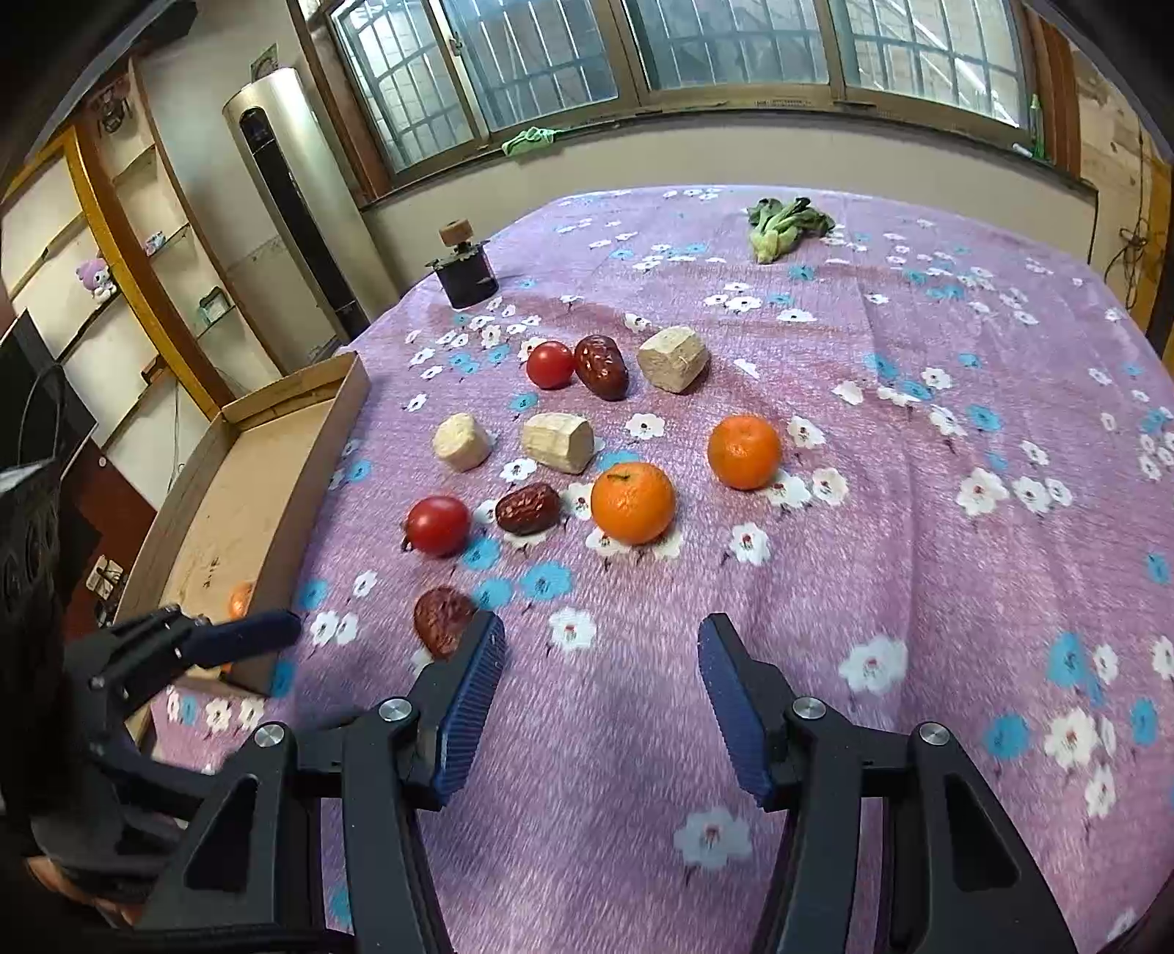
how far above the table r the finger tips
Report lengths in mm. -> Approximately 44mm.
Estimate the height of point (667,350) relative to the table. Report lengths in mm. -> Approximately 28mm.
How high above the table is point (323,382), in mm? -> Approximately 25mm.
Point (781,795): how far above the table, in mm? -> Approximately 77mm.
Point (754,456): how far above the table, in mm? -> Approximately 18mm.
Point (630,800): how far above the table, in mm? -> Approximately 0mm.
